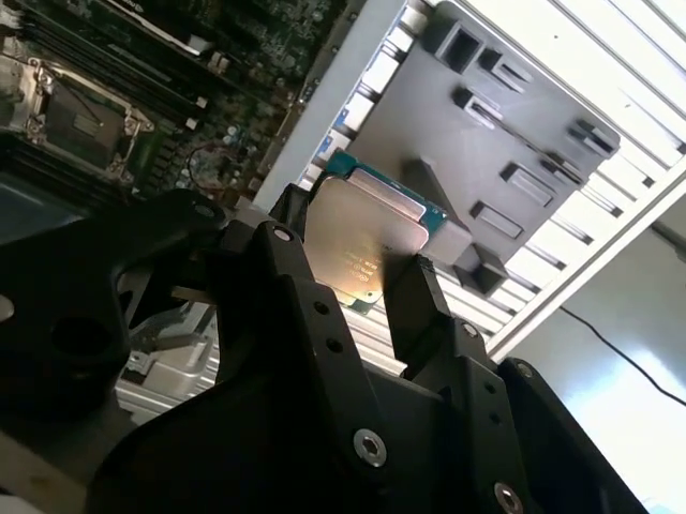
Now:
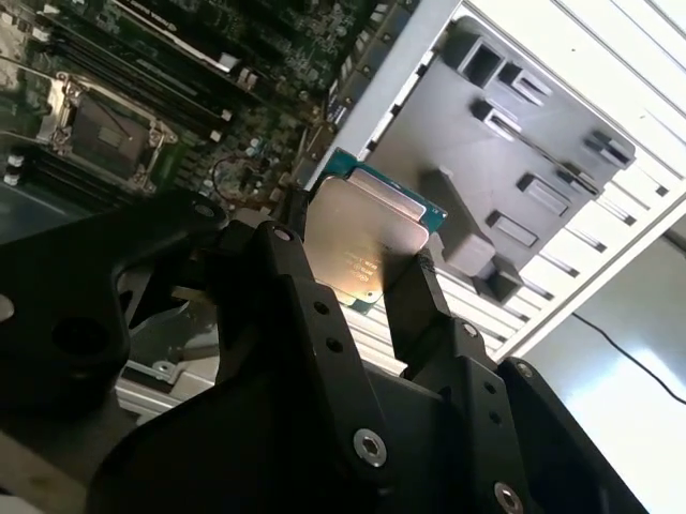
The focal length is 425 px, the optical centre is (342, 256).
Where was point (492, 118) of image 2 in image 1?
[473, 105]
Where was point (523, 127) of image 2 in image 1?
[505, 115]
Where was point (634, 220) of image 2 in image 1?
[620, 211]
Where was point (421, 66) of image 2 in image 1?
[399, 51]
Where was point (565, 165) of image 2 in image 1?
[549, 154]
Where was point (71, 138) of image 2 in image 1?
[45, 126]
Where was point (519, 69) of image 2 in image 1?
[499, 54]
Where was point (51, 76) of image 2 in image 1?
[23, 62]
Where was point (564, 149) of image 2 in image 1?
[547, 138]
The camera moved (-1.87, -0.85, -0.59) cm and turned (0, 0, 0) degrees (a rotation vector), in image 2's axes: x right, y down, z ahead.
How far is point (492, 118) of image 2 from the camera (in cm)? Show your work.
Match in image 1: (473, 105)
Lens distortion: small
Without the rotation = (473, 105) rotated by (0, 0, 0) degrees = (473, 105)
Disparity in x = 473 − 492 = -19 px
Pixels from centre = 473 − 342 = 131 px
Depth = (focal length × move right − pixels from centre × move ahead) / disparity = (425 × (-1.87) − 131 × (-0.59)) / (-19) = (-794.75 − (-77.29)) / (-19) = -717.46 / (-19) = 37.8 cm
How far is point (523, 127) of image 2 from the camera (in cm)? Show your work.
Match in image 1: (505, 115)
Lens distortion: small
Without the rotation = (505, 115) rotated by (0, 0, 0) degrees = (505, 115)
Disparity in x = 505 − 523 = -18 px
Pixels from centre = 505 − 342 = 163 px
Depth = (focal length × move right − pixels from centre × move ahead) / disparity = (425 × (-1.87) − 163 × (-0.59)) / (-18) = (-794.75 − (-96.17)) / (-18) = -698.58 / (-18) = 38.8 cm
